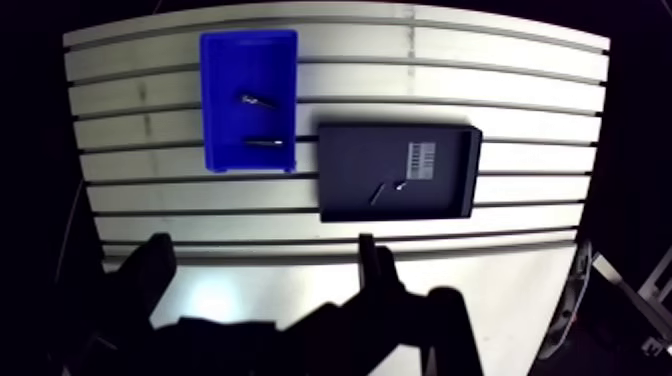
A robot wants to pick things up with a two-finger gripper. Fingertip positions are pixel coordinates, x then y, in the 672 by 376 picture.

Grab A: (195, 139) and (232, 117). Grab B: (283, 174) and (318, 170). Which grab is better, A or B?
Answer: A

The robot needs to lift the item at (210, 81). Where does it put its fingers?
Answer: [[275, 99], [312, 96]]

